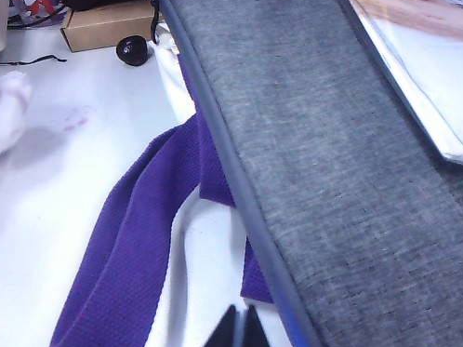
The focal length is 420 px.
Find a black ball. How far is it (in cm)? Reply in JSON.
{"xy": [131, 47], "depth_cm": 41.0}
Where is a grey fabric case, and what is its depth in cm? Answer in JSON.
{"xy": [403, 261], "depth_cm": 14.3}
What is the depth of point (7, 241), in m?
0.265
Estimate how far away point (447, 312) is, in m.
0.130
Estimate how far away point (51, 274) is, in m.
0.243
